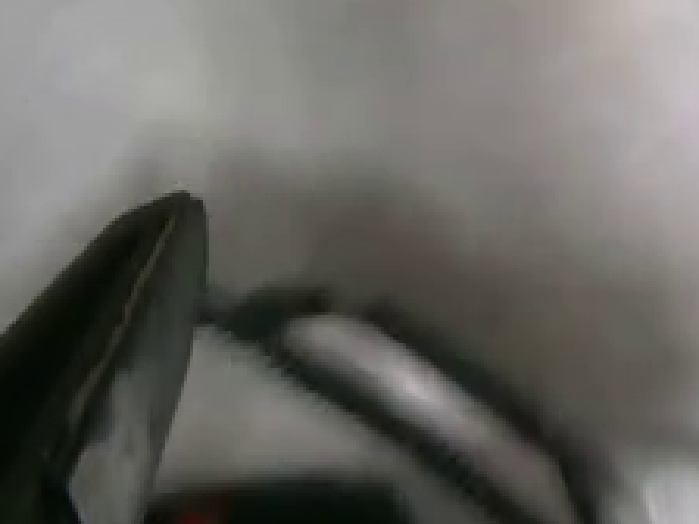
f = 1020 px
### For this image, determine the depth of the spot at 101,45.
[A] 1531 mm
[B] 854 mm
[B] 854 mm

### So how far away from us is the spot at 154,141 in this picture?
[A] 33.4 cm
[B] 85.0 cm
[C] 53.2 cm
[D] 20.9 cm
[B] 85.0 cm

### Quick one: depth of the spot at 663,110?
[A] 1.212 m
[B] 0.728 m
[B] 0.728 m

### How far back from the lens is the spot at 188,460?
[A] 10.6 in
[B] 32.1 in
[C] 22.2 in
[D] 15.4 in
[B] 32.1 in

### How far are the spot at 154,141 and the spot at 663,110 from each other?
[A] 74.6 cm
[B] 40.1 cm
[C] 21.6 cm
[B] 40.1 cm

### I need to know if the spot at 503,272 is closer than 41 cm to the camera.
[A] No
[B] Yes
[A] No

